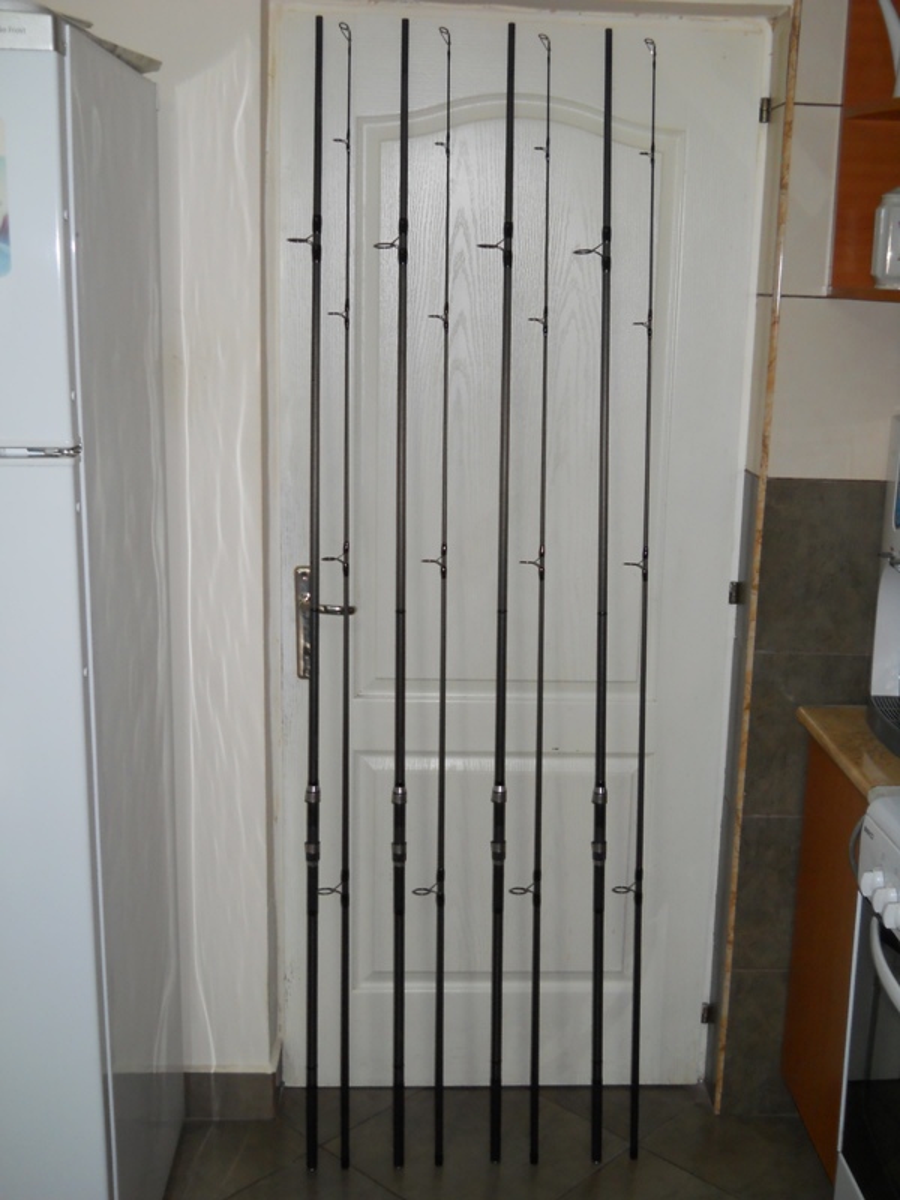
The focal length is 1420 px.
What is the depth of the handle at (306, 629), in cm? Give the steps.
Opposite edges: (304, 565), (307, 680)
True span ~ 21.2 cm
Apparent span = sqrt((307 - 304)**2 + (680 - 565)**2) = 115 px
Depth = focal length * true span / apparent span = 1420 * 21.2 / 115 = 261.8 cm
